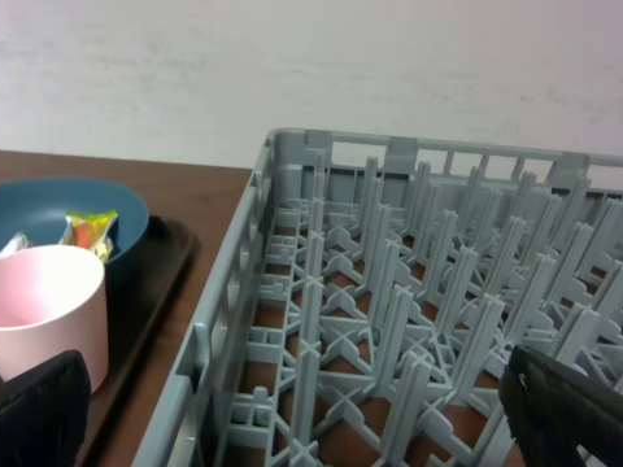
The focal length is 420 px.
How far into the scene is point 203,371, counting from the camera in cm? About 20.2 centimeters from the camera.
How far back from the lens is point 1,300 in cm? Depth: 24.5 centimeters.
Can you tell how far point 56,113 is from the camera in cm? 57.9 centimeters.
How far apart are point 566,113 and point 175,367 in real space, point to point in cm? Roughly 60.5 centimeters.
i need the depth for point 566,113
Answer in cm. 57.7 centimeters.
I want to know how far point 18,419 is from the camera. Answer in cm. It's about 6.9 centimeters away.
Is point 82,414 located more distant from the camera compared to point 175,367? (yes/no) no
